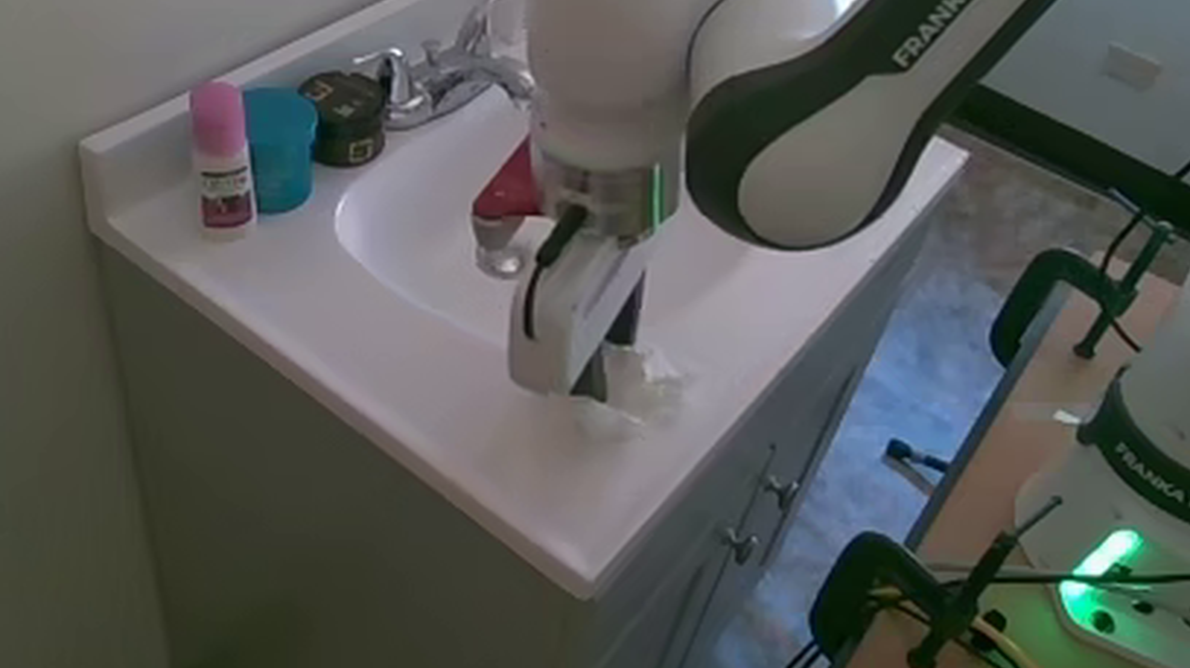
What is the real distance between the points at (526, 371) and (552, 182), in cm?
10.7
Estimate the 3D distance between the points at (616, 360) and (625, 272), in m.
0.120
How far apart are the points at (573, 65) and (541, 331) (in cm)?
14.5
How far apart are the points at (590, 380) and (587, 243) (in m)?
0.127
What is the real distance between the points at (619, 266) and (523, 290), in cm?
8.0
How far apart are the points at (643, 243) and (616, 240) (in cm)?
5.9
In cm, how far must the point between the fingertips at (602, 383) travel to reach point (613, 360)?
2.0
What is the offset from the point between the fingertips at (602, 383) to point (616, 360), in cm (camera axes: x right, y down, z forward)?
1.0, -1.5, 0.9
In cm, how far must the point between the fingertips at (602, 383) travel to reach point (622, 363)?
2.1
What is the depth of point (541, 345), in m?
0.622
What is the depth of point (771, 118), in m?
0.487
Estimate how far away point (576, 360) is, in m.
0.641
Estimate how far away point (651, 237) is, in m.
0.718
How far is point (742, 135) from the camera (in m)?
0.495
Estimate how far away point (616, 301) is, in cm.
68.5
